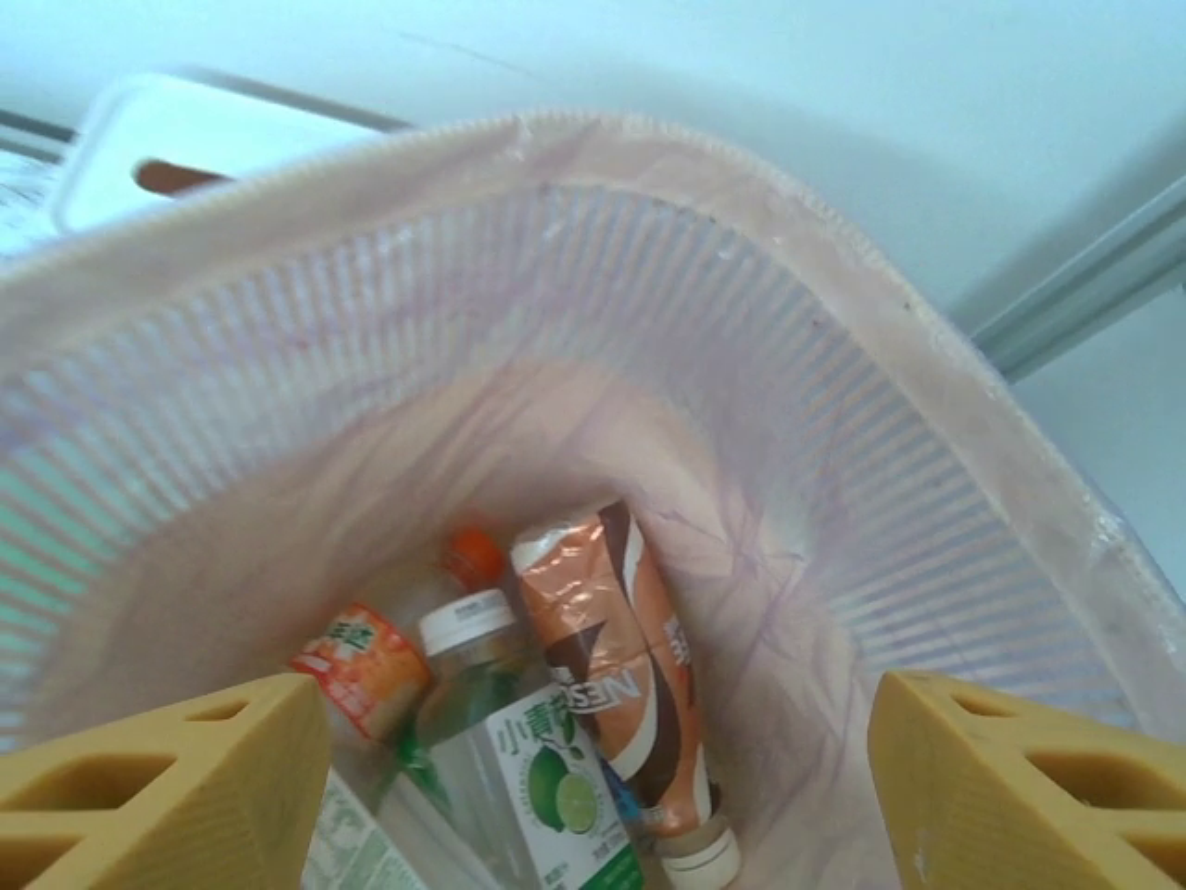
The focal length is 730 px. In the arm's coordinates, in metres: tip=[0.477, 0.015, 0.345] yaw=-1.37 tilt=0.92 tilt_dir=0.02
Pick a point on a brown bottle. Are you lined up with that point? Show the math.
Brown bottle: at (612, 668)
Going straight down, the gripper lands at: (474, 759)
Error right in the picture ~ 0.051 m
Error up in the picture ~ 0.033 m
Picture right, in the arm's axes = (cos(yaw), sin(yaw)) = (cos(-1.37), sin(-1.37)) = (0.199, -0.980)
Picture up, in the arm's axes = (-sin(yaw), cos(yaw)) = (0.980, 0.199)
Move = error right * picture right + error up * picture up = 0.051 * (0.199, -0.980) + 0.033 * (0.980, 0.199) = (0.042, -0.043) m
New position = tip + move = (0.477, 0.015) + (0.042, -0.043) = (0.519, -0.028) m
Length of the move = sqrt(0.042**2 + (-0.043)**2) = 0.060 m
Lined up (within 0.02 m)? 0.060 >= 0.02, so no
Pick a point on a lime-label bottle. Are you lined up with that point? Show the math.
Lime-label bottle: at (529, 770)
Going straight down, the gripper lands at: (474, 759)
Error right in the picture ~ 0.023 m
Error up in the picture ~ -0.005 m
Picture right, in the arm's axes = (cos(yaw), sin(yaw)) = (cos(-1.37), sin(-1.37)) = (0.199, -0.980)
Picture up, in the arm's axes = (-sin(yaw), cos(yaw)) = (0.980, 0.199)
Move = error right * picture right + error up * picture up = 0.023 * (0.199, -0.980) + (-0.005) * (0.980, 0.199) = (0.000, -0.024) m
New position = tip + move = (0.477, 0.015) + (0.000, -0.024) = (0.477, -0.009) m
Length of the move = sqrt(0.000**2 + (-0.024)**2) = 0.024 m
Lined up (within 0.02 m)? 0.024 >= 0.02, so no
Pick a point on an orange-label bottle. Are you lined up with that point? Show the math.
Orange-label bottle: at (362, 668)
Going straight down, the gripper lands at: (474, 759)
Error right in the picture ~ -0.048 m
Error up in the picture ~ 0.035 m
Picture right, in the arm's axes = (cos(yaw), sin(yaw)) = (cos(-1.37), sin(-1.37)) = (0.199, -0.980)
Picture up, in the arm's axes = (-sin(yaw), cos(yaw)) = (0.980, 0.199)
Move = error right * picture right + error up * picture up = -0.048 * (0.199, -0.980) + 0.035 * (0.980, 0.199) = (0.025, 0.054) m
New position = tip + move = (0.477, 0.015) + (0.025, 0.054) = (0.502, 0.069) m
Length of the move = sqrt(0.025**2 + 0.054**2) = 0.060 m
Lined up (within 0.02 m)? 0.060 >= 0.02, so no
